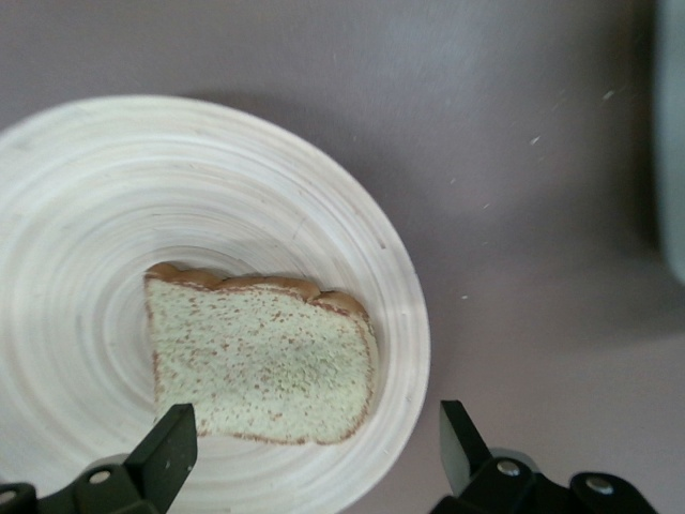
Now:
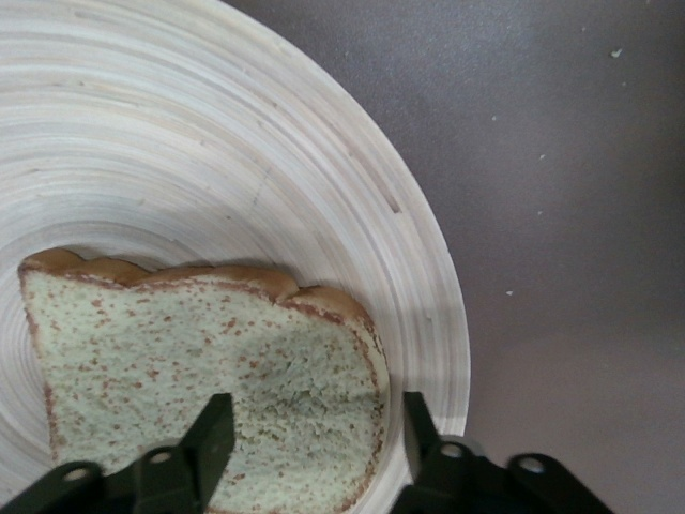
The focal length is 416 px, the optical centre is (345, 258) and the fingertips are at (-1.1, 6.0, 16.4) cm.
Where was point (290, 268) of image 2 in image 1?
[315, 279]
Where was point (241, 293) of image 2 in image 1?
[285, 296]
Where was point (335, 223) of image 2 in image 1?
[345, 252]
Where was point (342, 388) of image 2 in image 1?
[347, 357]
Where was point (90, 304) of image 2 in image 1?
[187, 300]
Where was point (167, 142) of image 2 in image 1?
[240, 200]
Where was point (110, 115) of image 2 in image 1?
[206, 183]
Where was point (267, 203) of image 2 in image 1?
[301, 238]
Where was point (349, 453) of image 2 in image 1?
[351, 400]
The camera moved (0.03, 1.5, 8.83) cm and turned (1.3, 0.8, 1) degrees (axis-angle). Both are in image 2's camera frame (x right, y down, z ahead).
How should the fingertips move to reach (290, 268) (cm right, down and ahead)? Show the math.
Same point in image 1: (315, 279)
Lens distortion: small
Without the rotation = (315, 279) rotated by (-1.3, -0.8, -1) degrees = (310, 289)
Parallax in y = 289 - 268 = 21 px
Pixels from centre = 289 - 258 = 31 px
Depth = (focal length * move down - pixels from centre * move ahead) / parallax = (416 * 1.5 - 31 * 8.83) / 21 = (624 - 273.73) / 21 = 350.27 / 21 = 16.7 cm
Right of the camera = (x - centre x) * depth / focal length = (290 - 345) * 16.7 / 416 = -2.2 cm
Down from the camera = (y - centre y) * depth / focal length = (268 - 258) * 16.7 / 416 = 0.4 cm
From the fingertips = (right, down, depth) - fingertips = (-2.2, 0.4, 16.7) - (-1.1, 6.0, 16.4) = (-1.1, -5.6, 0.3) cm
Between the fingers? no
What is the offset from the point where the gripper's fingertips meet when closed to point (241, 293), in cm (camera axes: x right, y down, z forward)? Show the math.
Same point in image 1: (285, 296)
Lens distortion: small
Without the rotation = (285, 296) rotated by (-1.3, -0.8, -1) degrees = (280, 307)
Parallax in x = 280 - 241 = 39 px
Pixels from centre = 280 - 345 = -65 px
Depth = (focal length * move right - pixels from centre * move ahead) / parallax = (416 * 0.03 - (-65) * 8.83) / 39 = (12.48 - (-573.95)) / 39 = 586.43 / 39 = 15.0 cm
Right of the camera = (x - centre x) * depth / focal length = (241 - 345) * 15.0 / 416 = -3.8 cm
Down from the camera = (y - centre y) * depth / focal length = (293 - 258) * 15.0 / 416 = 1.3 cm
From the fingertips = (right, down, depth) - fingertips = (-3.8, 1.3, 15.0) - (-1.1, 6.0, 16.4) = (-2.7, -4.7, -1.4) cm
Between the fingers? no
